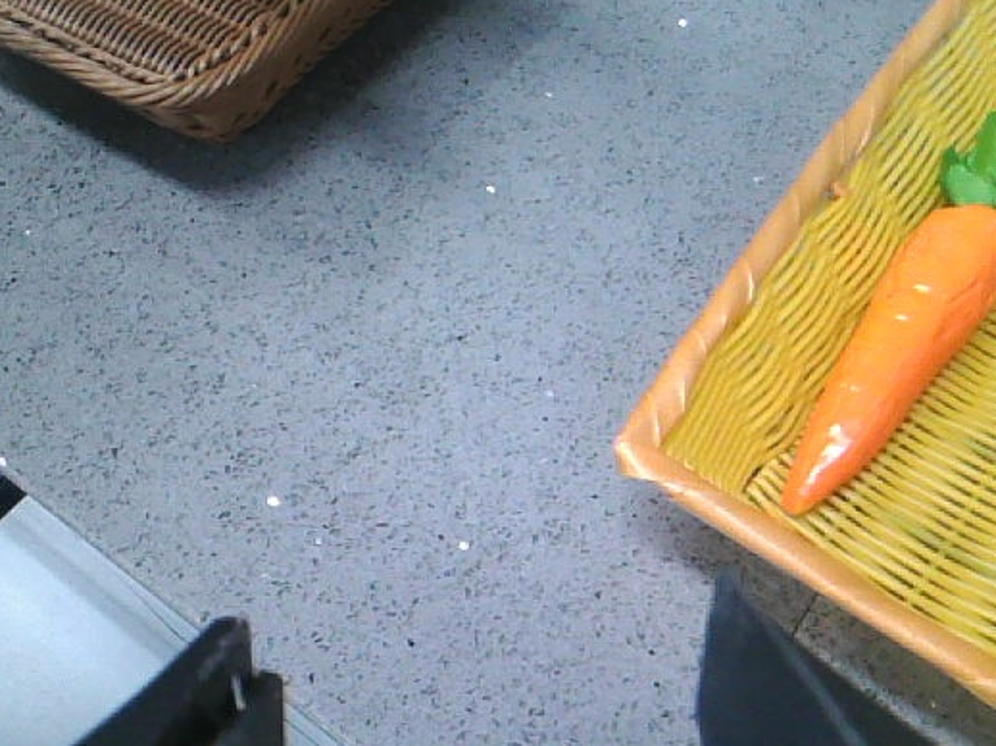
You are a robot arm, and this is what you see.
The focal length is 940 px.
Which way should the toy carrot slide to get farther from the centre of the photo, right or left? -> right
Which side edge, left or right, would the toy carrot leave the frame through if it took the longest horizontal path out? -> left
